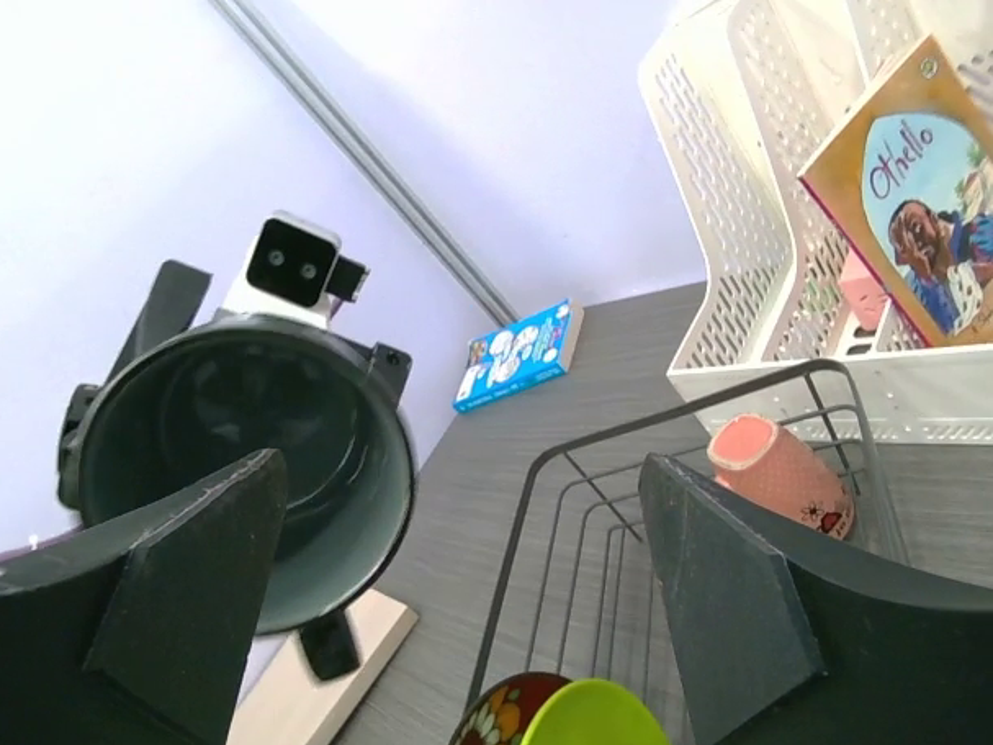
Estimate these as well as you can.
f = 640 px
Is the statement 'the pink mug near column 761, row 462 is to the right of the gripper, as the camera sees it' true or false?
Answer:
true
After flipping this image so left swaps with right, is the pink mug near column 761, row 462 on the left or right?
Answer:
left
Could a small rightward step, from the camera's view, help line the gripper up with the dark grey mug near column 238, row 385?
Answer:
no
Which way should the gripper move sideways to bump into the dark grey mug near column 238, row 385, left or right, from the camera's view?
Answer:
left
